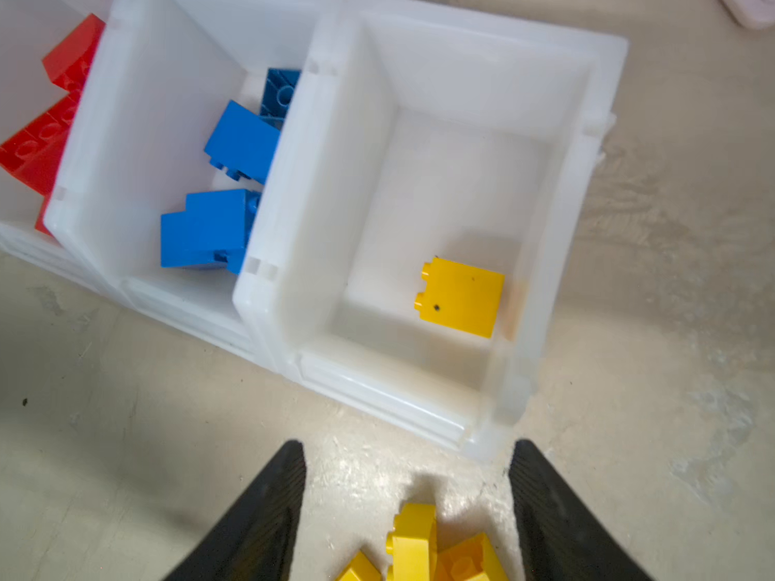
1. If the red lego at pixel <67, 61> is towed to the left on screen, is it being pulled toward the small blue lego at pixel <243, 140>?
no
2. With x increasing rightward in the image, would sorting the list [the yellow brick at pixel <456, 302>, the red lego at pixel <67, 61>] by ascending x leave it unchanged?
no
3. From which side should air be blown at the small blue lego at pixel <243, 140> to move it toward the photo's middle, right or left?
left
